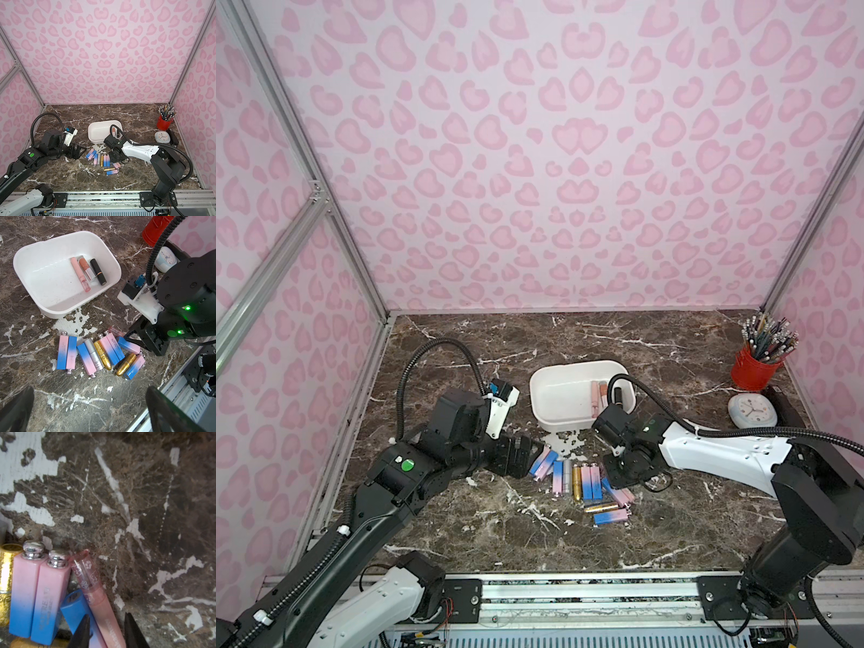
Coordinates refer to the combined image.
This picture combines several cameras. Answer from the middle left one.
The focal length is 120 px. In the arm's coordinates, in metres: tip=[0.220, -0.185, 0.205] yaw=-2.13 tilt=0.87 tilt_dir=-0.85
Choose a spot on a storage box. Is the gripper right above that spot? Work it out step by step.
Storage box: pixel (52, 311)
Going straight down, the gripper lands at: (61, 378)
Error right in the image ≈ -0.035 m
Error up in the image ≈ 0.118 m
Image right, in the arm's axes = (cos(yaw), sin(yaw)) = (cos(-2.13), sin(-2.13)) = (-0.531, -0.848)
Image up, in the arm's axes = (-sin(yaw), cos(yaw)) = (0.848, -0.531)
Move = error right × image right + error up × image up = -0.035 × (-0.531, -0.848) + 0.118 × (0.848, -0.531) = (0.119, -0.033) m
Goal = tip + move = (0.220, -0.185) + (0.119, -0.033) = (0.339, -0.218) m
Distance to move = √(0.119² + (-0.033)²) = 0.123 m
Lined up (within 0.02 m)? 0.123 ≥ 0.02, so no
